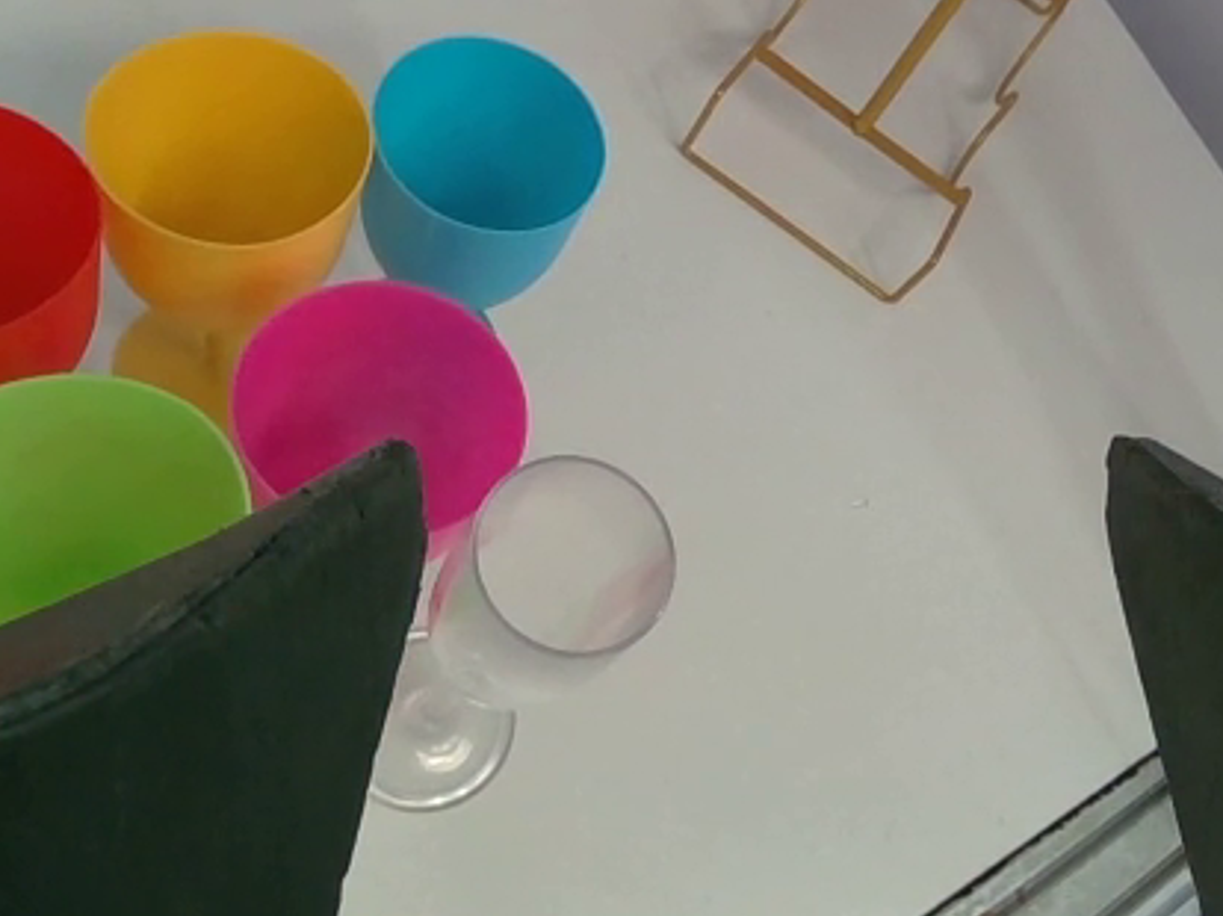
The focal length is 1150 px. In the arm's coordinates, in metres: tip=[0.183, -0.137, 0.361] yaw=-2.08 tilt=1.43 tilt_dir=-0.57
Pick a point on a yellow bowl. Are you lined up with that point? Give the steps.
Yellow bowl: pixel (228, 143)
Where the gripper would land if lowered straight down: (377, 827)
Offset right in the picture ≈ -0.101 m
Offset up in the picture ≈ 0.200 m
Picture right, in the arm's axes = (cos(yaw), sin(yaw)) = (cos(-2.08), sin(-2.08)) = (-0.487, -0.873)
Picture up, in the arm's axes = (-sin(yaw), cos(yaw)) = (0.873, -0.487)
Move = offset right * picture right + offset up * picture up = -0.101 * (-0.487, -0.873) + 0.200 * (0.873, -0.487) = (0.224, -0.009) m
Target = tip + move = (0.183, -0.137) + (0.224, -0.009) = (0.407, -0.146) m
Distance to move = sqrt(0.224^2 + (-0.009)^2) = 0.224 m
Lined up (within 0.02 m)? 0.224 >= 0.02, so no
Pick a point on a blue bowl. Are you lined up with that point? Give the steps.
Blue bowl: pixel (491, 143)
Where the gripper would land if lowered straight down: (377, 827)
Offset right in the picture ≈ -0.013 m, after correcting for the viewing angle (in raw pixels, the point is right of the landing spot)
Offset up in the picture ≈ 0.229 m
Picture right, in the arm's axes = (cos(yaw), sin(yaw)) = (cos(-2.08), sin(-2.08)) = (-0.487, -0.873)
Picture up, in the arm's axes = (-sin(yaw), cos(yaw)) = (0.873, -0.487)
Move = offset right * picture right + offset up * picture up = -0.013 * (-0.487, -0.873) + 0.229 * (0.873, -0.487) = (0.206, -0.100) m
Target = tip + move = (0.183, -0.137) + (0.206, -0.100) = (0.389, -0.237) m
Distance to move = sqrt(0.206^2 + (-0.100)^2) = 0.229 m
Lined up (within 0.02 m)? 0.229 >= 0.02, so no
